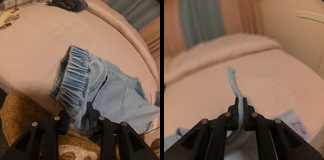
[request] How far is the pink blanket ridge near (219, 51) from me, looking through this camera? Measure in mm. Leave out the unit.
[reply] 495
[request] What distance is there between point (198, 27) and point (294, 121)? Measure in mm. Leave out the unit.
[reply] 1367
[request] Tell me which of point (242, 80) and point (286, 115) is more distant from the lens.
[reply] point (242, 80)
